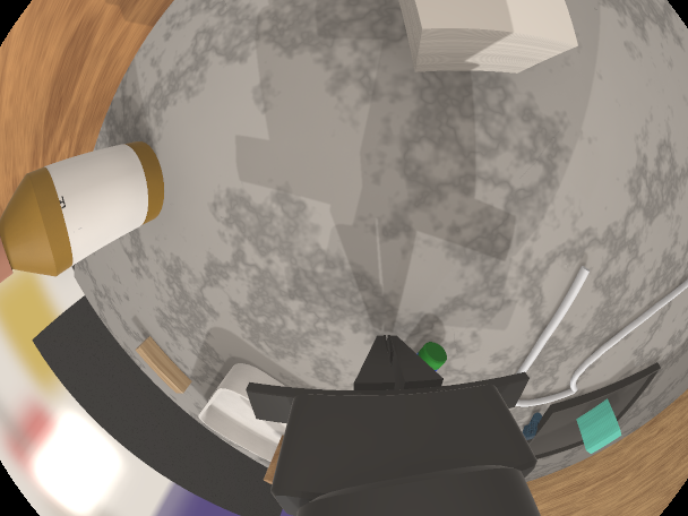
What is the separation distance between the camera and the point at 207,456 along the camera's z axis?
1.614ft

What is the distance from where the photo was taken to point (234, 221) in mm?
136

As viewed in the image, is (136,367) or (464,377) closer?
(464,377)

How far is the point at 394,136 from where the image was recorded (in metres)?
0.098

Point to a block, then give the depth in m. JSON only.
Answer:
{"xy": [163, 366], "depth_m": 0.242}

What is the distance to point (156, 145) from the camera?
0.124m

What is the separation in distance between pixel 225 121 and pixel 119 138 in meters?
0.119

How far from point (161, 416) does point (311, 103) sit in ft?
2.529

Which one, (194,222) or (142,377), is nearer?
(194,222)

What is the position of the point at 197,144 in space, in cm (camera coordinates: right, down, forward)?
(-8.5, -6.5, 11.8)

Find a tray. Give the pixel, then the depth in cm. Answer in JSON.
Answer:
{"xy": [568, 419], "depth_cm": 16.0}

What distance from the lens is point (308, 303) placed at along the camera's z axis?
15.1 cm

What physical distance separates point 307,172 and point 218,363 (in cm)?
21.0

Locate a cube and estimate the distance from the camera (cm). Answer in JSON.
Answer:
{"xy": [483, 25], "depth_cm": 3.7}

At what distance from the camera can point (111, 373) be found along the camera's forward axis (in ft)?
1.299

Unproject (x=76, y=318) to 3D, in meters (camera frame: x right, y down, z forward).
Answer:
(-0.674, 0.156, 0.365)

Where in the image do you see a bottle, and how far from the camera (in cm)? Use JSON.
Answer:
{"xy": [92, 209], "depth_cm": 8.5}

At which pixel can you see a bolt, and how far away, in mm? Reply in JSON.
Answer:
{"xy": [532, 426], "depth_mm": 158}

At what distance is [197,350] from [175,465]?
1.890ft

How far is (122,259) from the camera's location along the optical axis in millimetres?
189

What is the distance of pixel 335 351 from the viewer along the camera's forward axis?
166mm

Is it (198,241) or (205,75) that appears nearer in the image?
(205,75)
